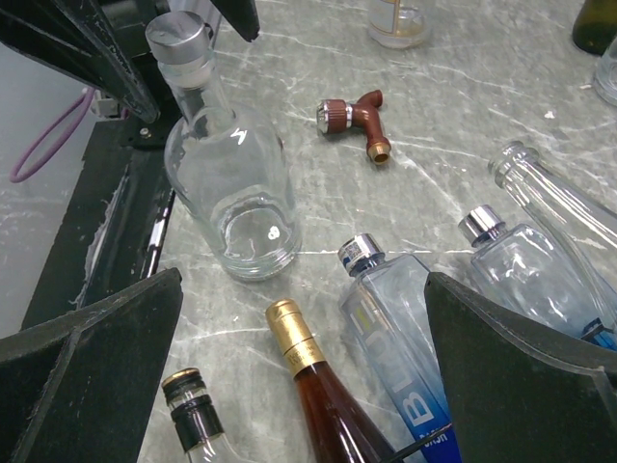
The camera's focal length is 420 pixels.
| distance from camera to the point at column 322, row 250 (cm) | 42.3 |
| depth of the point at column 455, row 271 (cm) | 39.7 |
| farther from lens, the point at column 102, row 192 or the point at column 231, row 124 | point at column 102, row 192 |
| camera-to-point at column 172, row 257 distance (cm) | 43.5 |
